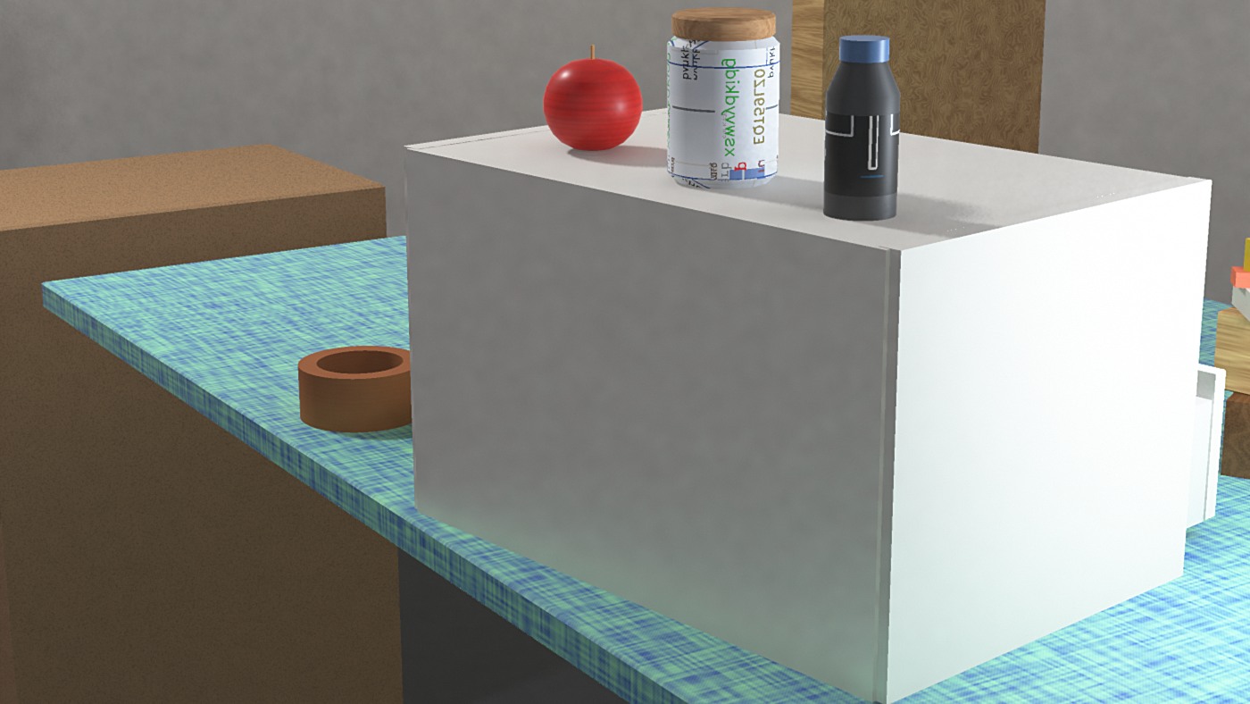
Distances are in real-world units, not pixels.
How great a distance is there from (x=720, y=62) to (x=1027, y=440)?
0.310 metres

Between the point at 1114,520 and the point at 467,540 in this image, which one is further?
the point at 467,540

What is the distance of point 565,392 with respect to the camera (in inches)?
56.33

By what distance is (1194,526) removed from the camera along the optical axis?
5.106ft

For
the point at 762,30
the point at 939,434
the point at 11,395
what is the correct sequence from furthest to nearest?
the point at 11,395 → the point at 762,30 → the point at 939,434

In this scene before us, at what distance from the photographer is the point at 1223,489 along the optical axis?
64.49 inches

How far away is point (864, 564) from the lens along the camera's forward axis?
49.05 inches

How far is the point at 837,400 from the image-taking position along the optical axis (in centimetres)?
123.8

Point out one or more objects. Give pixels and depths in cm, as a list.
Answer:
- bottle (862, 133): 125.1 cm

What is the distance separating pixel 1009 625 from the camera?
4.363 feet

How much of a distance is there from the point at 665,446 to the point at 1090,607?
1.005 feet

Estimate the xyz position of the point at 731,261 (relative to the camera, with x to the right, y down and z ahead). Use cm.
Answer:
(6.6, -5.6, 128.4)

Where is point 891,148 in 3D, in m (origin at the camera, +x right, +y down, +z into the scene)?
(0.162, -0.123, 1.260)

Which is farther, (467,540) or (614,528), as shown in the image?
(467,540)

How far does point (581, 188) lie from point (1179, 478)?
18.06 inches

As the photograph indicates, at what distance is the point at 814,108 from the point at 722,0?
246.0cm

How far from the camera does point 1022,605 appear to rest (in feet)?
4.382

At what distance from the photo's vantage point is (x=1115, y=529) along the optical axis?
54.79 inches
